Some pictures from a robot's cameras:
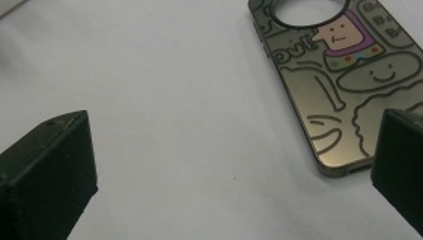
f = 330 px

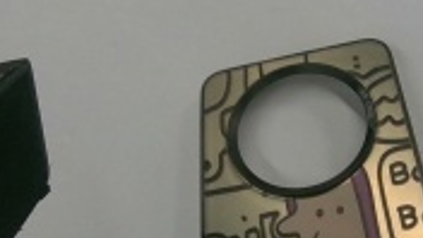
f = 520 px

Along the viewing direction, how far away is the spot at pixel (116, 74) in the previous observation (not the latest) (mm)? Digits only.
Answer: 272
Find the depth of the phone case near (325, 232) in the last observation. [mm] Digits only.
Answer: 170
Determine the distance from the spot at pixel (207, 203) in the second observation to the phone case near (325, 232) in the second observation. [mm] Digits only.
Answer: 44
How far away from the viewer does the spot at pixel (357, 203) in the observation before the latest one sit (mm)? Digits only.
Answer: 155
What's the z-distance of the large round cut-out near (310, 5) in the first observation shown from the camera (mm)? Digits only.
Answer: 252
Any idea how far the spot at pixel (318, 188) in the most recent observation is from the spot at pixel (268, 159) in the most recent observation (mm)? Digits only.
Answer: 31
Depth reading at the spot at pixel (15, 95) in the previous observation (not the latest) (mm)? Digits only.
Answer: 299
